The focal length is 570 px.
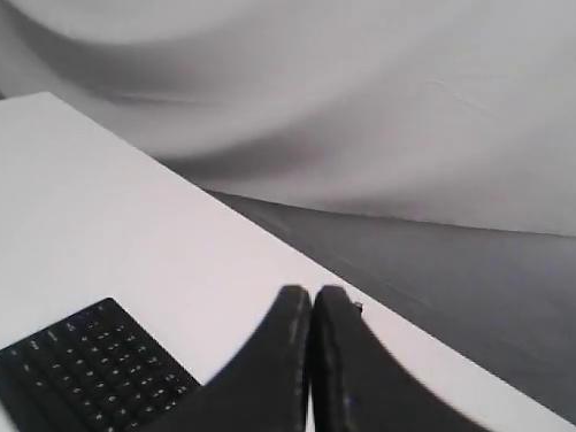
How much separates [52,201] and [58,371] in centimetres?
32.5

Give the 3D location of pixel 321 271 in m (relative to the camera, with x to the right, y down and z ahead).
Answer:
(0.046, 0.077, 0.788)

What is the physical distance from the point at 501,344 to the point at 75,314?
0.669 m

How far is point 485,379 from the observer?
27.11 inches

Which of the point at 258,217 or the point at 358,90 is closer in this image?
the point at 358,90

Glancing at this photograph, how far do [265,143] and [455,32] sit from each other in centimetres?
41.9

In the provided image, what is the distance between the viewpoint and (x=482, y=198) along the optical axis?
858mm

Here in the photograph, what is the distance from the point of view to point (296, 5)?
35.97 inches

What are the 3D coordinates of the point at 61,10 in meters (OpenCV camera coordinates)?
(-0.505, -0.459, 1.278)

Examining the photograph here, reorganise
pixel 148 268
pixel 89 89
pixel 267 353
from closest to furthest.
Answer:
1. pixel 267 353
2. pixel 148 268
3. pixel 89 89

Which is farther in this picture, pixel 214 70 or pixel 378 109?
pixel 214 70

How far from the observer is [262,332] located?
0.308 ft

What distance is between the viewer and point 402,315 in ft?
3.424

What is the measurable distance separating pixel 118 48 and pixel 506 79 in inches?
32.01

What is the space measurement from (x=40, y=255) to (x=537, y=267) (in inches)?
27.39

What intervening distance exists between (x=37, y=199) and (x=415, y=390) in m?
0.834

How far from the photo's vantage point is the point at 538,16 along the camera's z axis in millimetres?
716

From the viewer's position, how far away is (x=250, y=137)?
1.089 m

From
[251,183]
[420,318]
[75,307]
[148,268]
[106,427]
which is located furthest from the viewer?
[251,183]

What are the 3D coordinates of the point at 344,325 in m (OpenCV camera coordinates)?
(0.010, 0.019, 0.096)

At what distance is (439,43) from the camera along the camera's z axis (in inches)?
31.58

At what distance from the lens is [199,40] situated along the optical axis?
1067mm

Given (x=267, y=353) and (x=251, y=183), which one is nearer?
(x=267, y=353)
